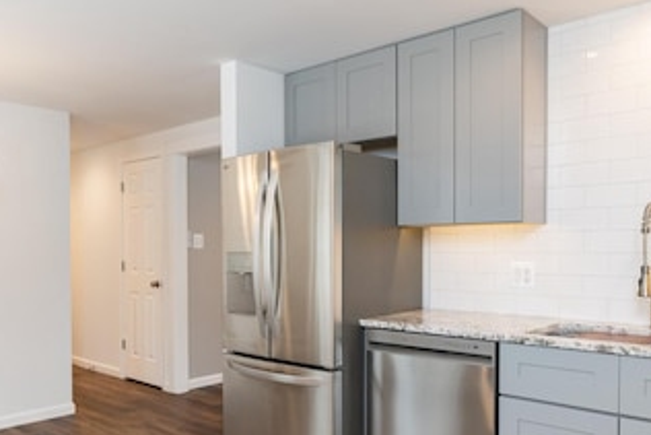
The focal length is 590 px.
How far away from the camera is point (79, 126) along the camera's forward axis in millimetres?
4939

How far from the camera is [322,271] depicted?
9.15 feet

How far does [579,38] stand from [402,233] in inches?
47.8

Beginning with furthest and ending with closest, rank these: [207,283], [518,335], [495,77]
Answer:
[207,283]
[495,77]
[518,335]

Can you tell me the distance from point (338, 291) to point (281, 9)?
1.31m

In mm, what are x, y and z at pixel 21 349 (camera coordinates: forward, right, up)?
(4052, -2255, -976)

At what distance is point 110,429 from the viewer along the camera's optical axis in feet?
12.9

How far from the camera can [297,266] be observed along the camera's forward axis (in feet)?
9.41

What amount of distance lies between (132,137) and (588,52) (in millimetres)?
3911

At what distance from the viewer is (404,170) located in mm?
3135

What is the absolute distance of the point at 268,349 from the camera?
295cm

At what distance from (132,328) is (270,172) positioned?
10.5ft

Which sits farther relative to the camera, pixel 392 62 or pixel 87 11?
pixel 392 62

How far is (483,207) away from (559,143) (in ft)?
1.63

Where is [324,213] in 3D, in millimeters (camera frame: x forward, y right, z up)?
(2792, -20, 11)

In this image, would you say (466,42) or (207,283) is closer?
(466,42)

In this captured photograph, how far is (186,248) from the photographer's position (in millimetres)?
5087

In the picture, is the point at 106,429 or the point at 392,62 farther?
the point at 106,429

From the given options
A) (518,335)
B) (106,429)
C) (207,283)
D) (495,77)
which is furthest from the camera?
(207,283)

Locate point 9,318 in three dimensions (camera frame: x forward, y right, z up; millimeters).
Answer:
(3991, -2308, -734)

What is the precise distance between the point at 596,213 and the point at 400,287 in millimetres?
965

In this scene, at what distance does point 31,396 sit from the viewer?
4.08 m

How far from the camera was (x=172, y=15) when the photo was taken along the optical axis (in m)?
2.73
